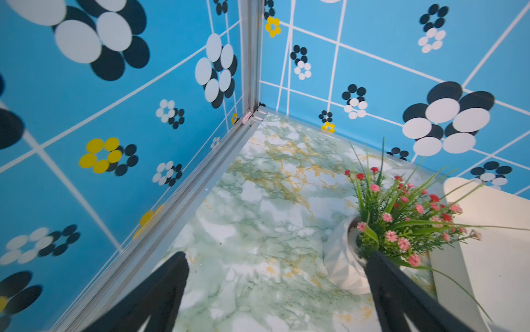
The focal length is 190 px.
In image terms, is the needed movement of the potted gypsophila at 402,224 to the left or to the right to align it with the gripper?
left

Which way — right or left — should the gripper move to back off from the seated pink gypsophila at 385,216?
left

